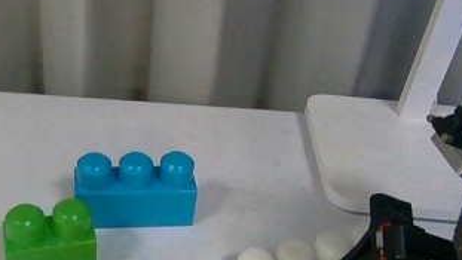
the blue brick at [135, 192] longest dimension (centimetres):
9.6
the blue brick at [135, 192] camera range (centimetres):
46.8
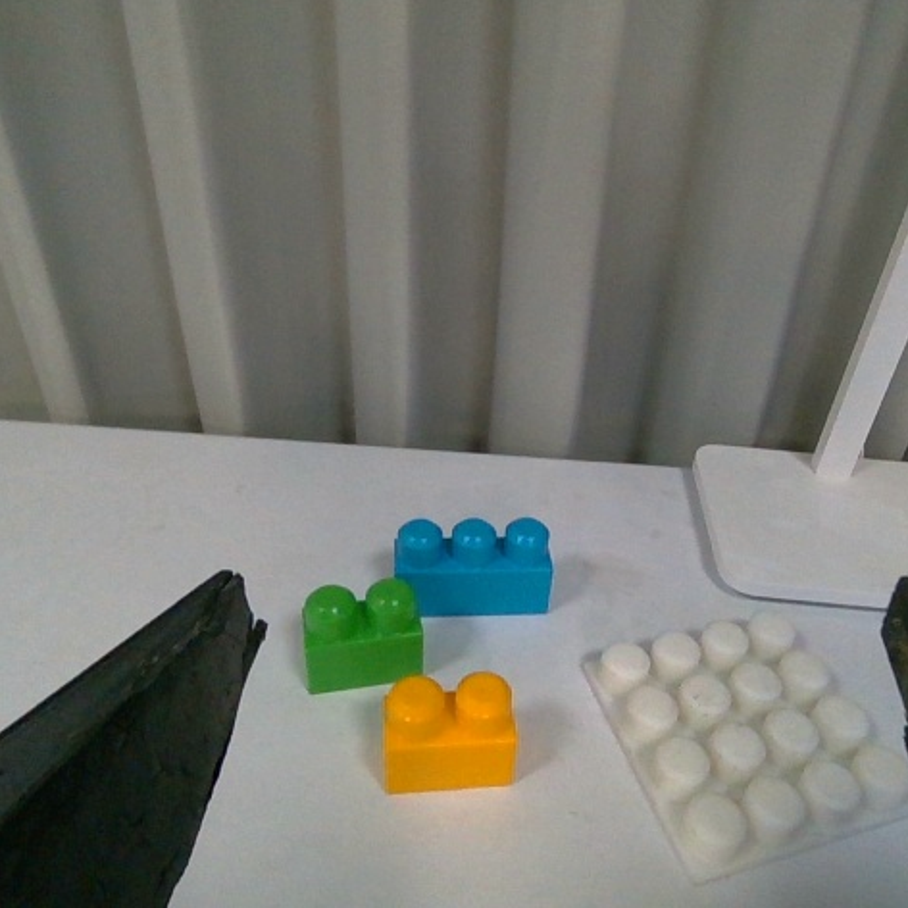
the green brick at [362, 643] camera range (centimetres):
41.5
